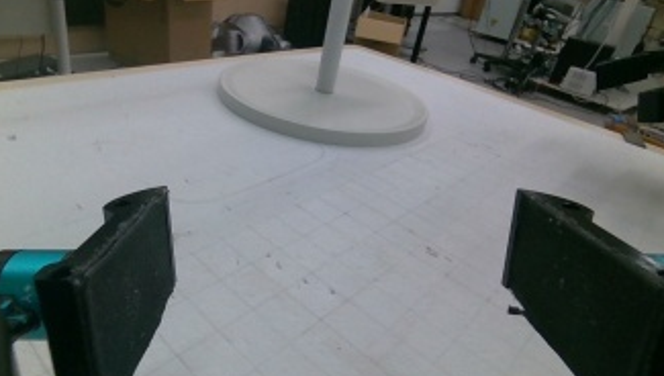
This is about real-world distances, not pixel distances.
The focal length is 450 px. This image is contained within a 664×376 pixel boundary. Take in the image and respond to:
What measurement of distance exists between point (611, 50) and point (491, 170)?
3624mm

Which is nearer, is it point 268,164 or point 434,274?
point 434,274

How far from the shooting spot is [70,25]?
89.26 inches

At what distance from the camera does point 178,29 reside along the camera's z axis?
215.1 cm

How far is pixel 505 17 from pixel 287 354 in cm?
488.1

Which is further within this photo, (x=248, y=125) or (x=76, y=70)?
(x=76, y=70)

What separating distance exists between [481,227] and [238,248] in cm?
16.1

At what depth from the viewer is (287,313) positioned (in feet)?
0.65

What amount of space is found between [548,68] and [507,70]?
29.6 centimetres

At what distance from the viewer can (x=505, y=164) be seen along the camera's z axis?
0.40 meters

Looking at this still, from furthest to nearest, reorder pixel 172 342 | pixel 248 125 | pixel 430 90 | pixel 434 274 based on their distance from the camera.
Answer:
pixel 430 90
pixel 248 125
pixel 434 274
pixel 172 342

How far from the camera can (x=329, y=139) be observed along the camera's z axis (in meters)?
0.36

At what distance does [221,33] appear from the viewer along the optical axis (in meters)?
2.56

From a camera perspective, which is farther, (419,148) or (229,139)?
(419,148)

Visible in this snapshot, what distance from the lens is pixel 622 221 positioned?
13.45 inches

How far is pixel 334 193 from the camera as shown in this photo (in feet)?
0.98

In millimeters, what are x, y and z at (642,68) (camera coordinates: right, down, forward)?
(257, -100, 390)

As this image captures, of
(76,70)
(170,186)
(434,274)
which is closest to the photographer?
(434,274)

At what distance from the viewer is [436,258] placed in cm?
25.7

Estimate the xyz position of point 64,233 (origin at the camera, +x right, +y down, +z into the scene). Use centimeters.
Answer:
(-13.5, 2.3, 21.2)

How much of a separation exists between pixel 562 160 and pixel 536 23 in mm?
4058

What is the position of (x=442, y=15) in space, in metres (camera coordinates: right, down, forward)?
(1.334, -2.111, 5.555)

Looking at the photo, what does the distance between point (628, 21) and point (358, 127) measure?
3931 mm
